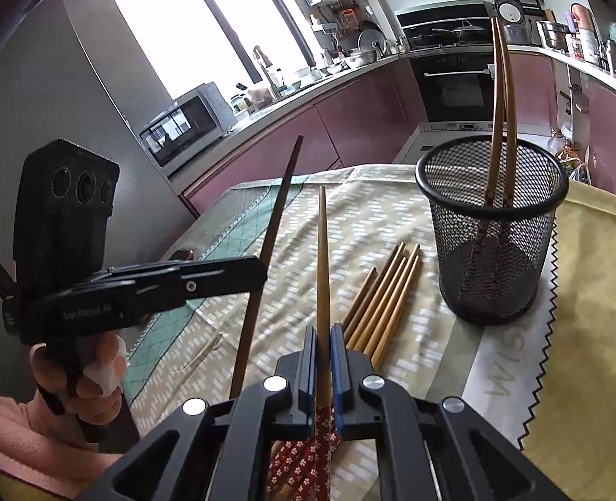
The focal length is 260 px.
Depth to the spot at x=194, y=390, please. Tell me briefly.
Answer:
Around 20.9 cm.
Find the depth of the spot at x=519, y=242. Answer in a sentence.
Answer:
The spot at x=519, y=242 sits about 9.2 cm away.
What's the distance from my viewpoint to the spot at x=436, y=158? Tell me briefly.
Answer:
About 14.2 cm from the camera.
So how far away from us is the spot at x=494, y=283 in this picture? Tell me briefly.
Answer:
Around 11.7 cm.
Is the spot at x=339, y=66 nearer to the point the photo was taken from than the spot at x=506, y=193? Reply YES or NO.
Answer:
NO
